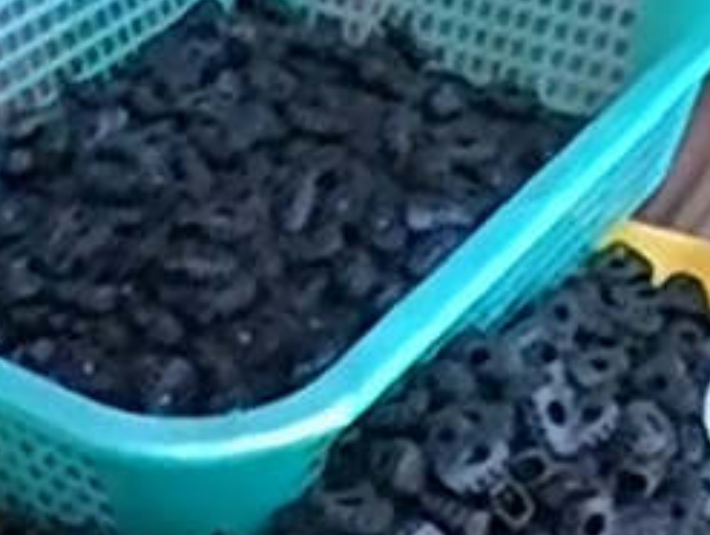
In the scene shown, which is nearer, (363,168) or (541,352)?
(541,352)

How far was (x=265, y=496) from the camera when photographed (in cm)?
54.0

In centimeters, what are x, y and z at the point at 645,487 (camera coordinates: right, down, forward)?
(8.8, 6.7, 55.3)

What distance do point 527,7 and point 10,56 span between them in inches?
8.93

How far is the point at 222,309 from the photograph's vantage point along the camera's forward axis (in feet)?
2.022

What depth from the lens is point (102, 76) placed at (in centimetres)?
79.4

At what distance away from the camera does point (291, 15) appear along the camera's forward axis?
33.07 inches

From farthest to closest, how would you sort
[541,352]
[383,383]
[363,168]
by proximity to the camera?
1. [363,168]
2. [541,352]
3. [383,383]

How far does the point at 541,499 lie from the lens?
52.7cm

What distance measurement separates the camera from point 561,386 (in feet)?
1.904

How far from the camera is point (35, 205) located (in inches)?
27.57

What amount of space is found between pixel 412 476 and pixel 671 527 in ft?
0.269

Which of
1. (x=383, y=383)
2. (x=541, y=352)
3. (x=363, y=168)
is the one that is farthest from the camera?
(x=363, y=168)

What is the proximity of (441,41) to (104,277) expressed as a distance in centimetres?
25.4

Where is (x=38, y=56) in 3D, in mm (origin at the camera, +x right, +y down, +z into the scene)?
(-135, -91, 768)

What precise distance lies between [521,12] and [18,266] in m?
0.272

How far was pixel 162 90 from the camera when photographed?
75.5 cm

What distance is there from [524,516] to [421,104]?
271 mm

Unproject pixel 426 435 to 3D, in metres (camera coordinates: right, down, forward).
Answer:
(0.021, 0.050, 0.534)

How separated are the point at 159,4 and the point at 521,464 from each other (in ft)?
1.211

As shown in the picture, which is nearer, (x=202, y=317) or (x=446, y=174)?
(x=202, y=317)

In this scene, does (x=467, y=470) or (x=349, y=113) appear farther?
(x=349, y=113)

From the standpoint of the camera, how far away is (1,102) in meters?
0.755
